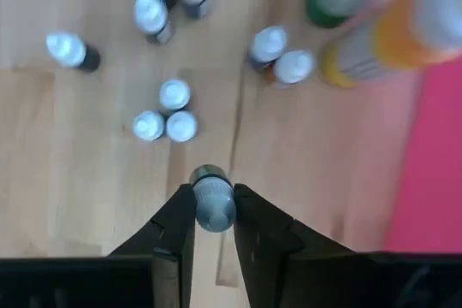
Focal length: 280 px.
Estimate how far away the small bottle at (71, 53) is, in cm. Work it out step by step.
True size ≈ 1.9 cm
Edge pixels: (69, 67), (76, 35)
Apparent size = √((76 - 69)² + (67 - 35)²) = 33 px
Depth = focal length × true size / apparent size = 280 × 1.9 / 33 = 16.1 cm
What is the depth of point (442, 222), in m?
0.20
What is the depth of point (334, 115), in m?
0.19
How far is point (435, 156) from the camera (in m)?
0.19
